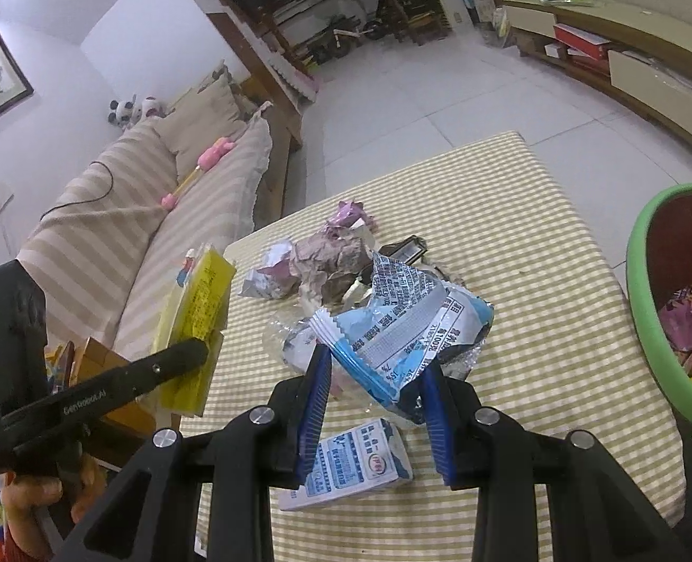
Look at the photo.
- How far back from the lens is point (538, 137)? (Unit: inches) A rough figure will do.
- Approx. 38 in
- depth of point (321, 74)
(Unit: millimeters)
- Approx. 3189 mm
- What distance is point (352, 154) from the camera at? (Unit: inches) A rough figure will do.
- Approx. 60 in
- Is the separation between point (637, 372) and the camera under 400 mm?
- Yes
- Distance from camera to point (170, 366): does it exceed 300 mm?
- No
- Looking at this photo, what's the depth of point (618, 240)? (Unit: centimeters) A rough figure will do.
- Approx. 62 cm
